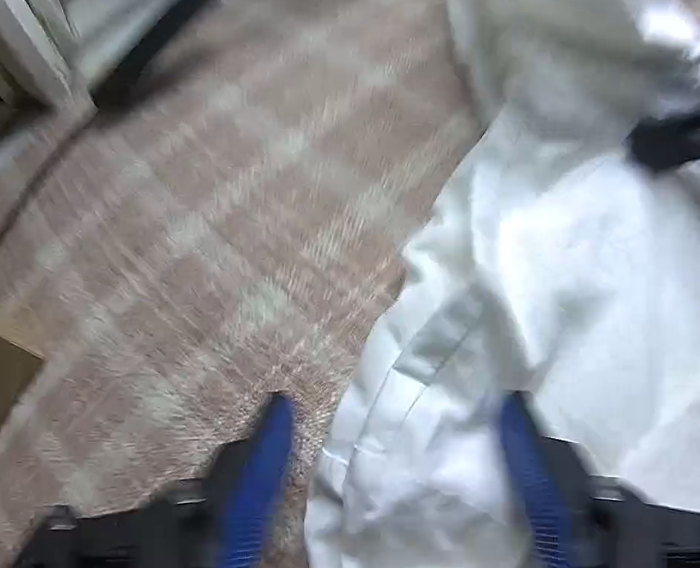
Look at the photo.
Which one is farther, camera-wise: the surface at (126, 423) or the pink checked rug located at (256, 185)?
pink checked rug located at (256, 185)
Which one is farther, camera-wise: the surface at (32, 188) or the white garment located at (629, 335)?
surface at (32, 188)
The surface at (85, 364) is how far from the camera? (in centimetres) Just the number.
17.6
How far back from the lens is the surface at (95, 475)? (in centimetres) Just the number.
16.1
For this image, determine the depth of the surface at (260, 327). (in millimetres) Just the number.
175
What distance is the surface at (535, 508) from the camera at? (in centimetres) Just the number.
9.0
